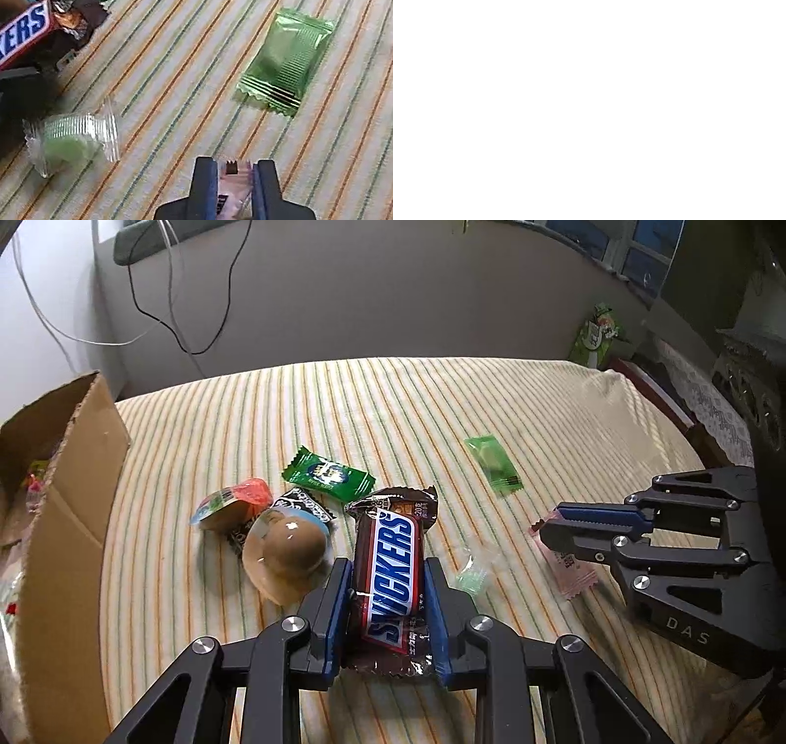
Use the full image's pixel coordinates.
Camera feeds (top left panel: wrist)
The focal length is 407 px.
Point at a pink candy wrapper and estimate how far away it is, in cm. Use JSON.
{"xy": [231, 188], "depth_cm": 13.3}
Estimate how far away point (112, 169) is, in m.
0.139
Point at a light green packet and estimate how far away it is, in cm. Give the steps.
Pixel: (288, 59)
Edges: (259, 49), (313, 74)
Size in pixels = sqrt((313 - 259)^2 + (74 - 49)^2) = 60 px
True size: about 2.4 cm
Distance from the camera = focal length * true size / size in pixels = 407 * 2.4 / 60 = 16.3 cm
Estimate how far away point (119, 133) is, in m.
0.147
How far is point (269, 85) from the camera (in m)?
0.155
